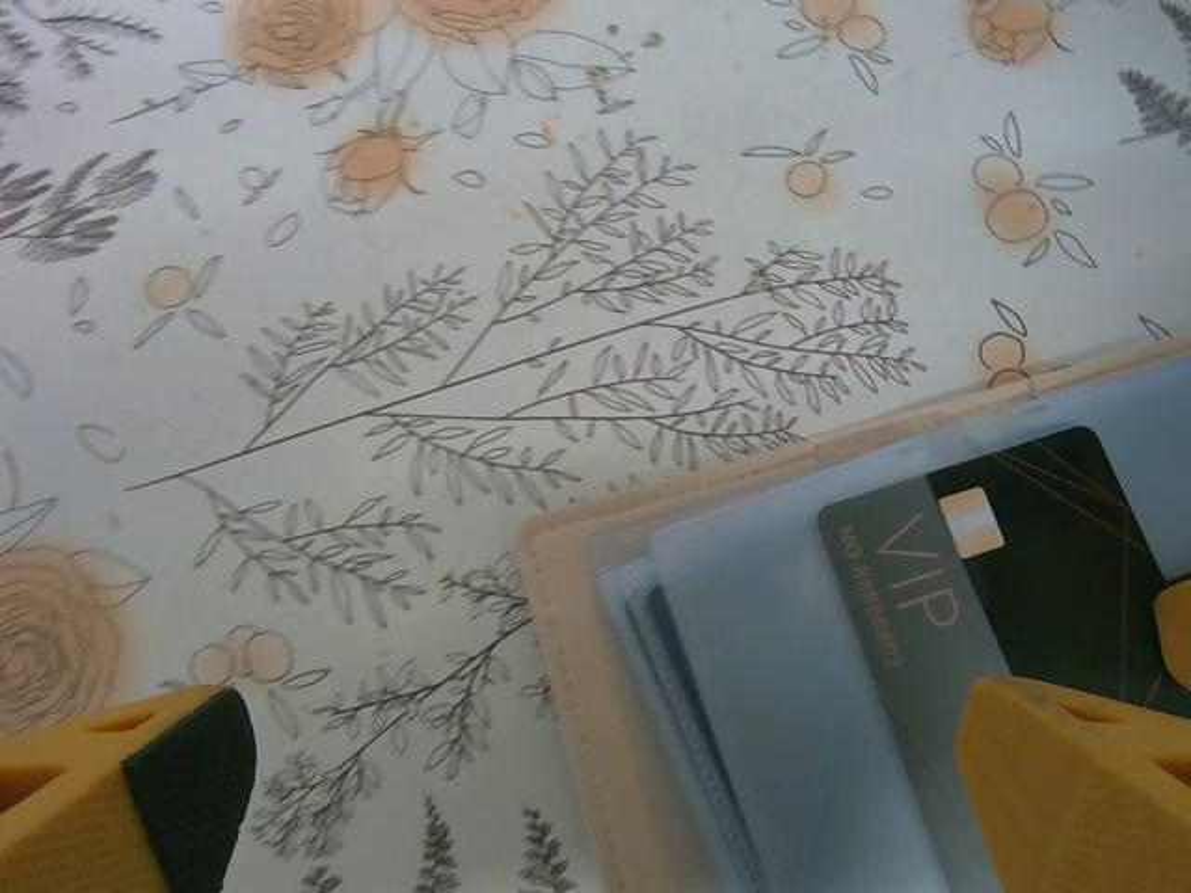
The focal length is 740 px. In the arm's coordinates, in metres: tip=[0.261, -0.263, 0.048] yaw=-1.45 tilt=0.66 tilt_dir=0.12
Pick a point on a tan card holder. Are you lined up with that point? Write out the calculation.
Tan card holder: pixel (642, 836)
Going straight down, the gripper lands at: (603, 686)
Offset right in the picture ~ 0.007 m
Offset up in the picture ~ -0.026 m
Picture right, in the arm's axes = (cos(yaw), sin(yaw)) = (cos(-1.45), sin(-1.45)) = (0.121, -0.993)
Picture up, in the arm's axes = (-sin(yaw), cos(yaw)) = (0.993, 0.121)
Move = offset right * picture right + offset up * picture up = 0.007 * (0.121, -0.993) + (-0.026) * (0.993, 0.121) = (-0.025, -0.010) m
Target = tip + move = (0.261, -0.263) + (-0.025, -0.010) = (0.236, -0.273) m
Length of the move = sqrt((-0.025)**2 + (-0.010)**2) = 0.027 m
Lined up (within 0.02 m)? 0.027 >= 0.02, so no
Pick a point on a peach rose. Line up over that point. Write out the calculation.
Peach rose: pixel (291, 38)
Going straight down, the gripper lands at: (603, 686)
Offset right in the picture ~ -0.065 m
Offset up in the picture ~ 0.137 m
Picture right, in the arm's axes = (cos(yaw), sin(yaw)) = (cos(-1.45), sin(-1.45)) = (0.121, -0.993)
Picture up, in the arm's axes = (-sin(yaw), cos(yaw)) = (0.993, 0.121)
Move = offset right * picture right + offset up * picture up = -0.065 * (0.121, -0.993) + 0.137 * (0.993, 0.121) = (0.128, 0.081) m
Target = tip + move = (0.261, -0.263) + (0.128, 0.081) = (0.389, -0.182) m
Length of the move = sqrt(0.128**2 + 0.081**2) = 0.151 m
Lined up before the move (within 0.02 m)? 0.151 >= 0.02, so no
